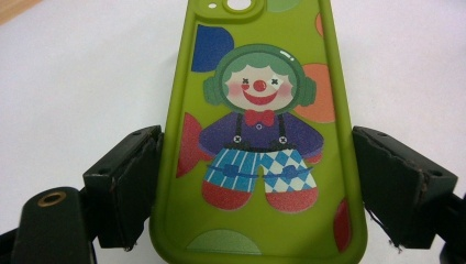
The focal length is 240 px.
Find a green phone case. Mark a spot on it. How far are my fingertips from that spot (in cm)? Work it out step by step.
Where the fingertips would meet: pixel (253, 148), depth ≈ 11.4 cm
Green phone case: pixel (259, 200), depth ≈ 8.0 cm
Forward = object depth - fingertip depth = 8.0 - 11.4 = -3.4 cm
Right of the fingertips ≈ -0.1 cm
Down from the fingertips ≈ 1.5 cm
Distance = √(forward² + right² + down²) = √((-3.4)² + (-0.1)² + 1.5²) = 3.7 cm
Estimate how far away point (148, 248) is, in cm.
12.8
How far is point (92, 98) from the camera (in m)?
0.182
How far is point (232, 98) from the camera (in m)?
0.095
